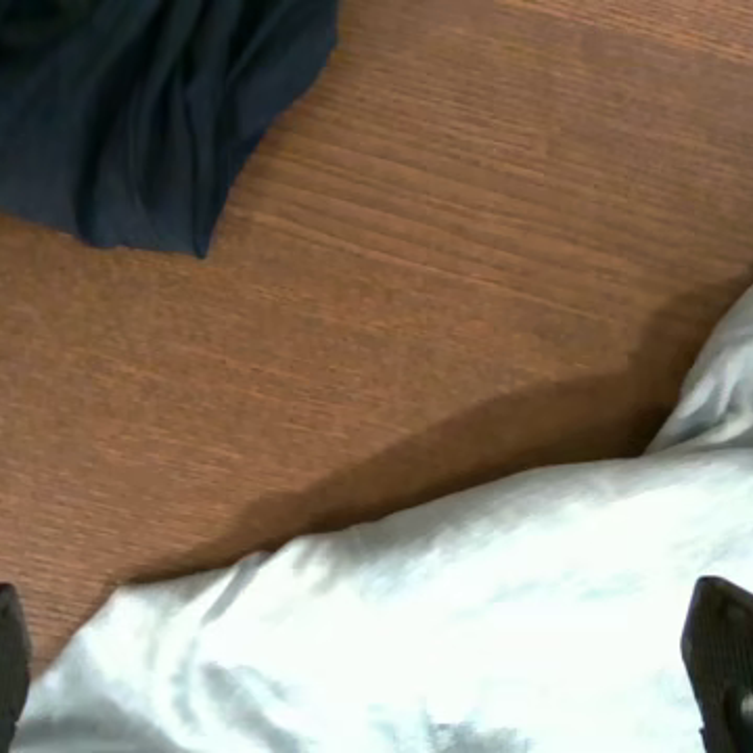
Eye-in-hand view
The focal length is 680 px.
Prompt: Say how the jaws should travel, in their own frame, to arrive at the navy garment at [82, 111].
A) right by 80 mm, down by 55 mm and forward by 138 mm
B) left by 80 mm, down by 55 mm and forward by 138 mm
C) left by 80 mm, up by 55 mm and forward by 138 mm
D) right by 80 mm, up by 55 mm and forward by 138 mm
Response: C

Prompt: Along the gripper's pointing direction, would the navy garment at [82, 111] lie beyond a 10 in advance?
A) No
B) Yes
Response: A

